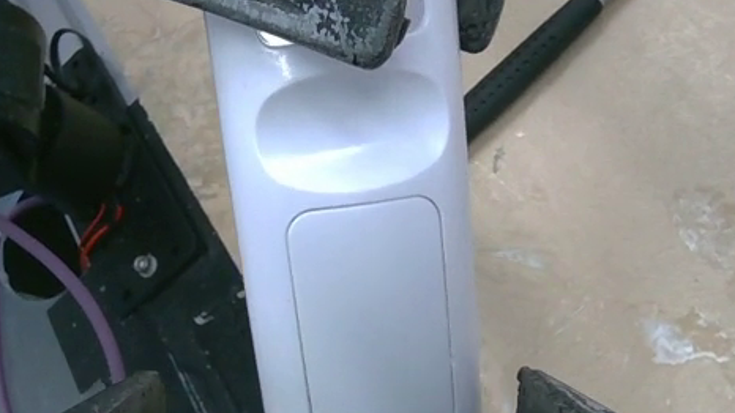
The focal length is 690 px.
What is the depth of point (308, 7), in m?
0.098
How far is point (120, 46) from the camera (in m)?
0.465
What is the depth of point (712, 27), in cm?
29.5
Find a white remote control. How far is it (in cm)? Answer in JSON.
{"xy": [344, 137], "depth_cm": 11.6}
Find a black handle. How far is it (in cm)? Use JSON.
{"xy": [535, 55], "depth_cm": 31.3}
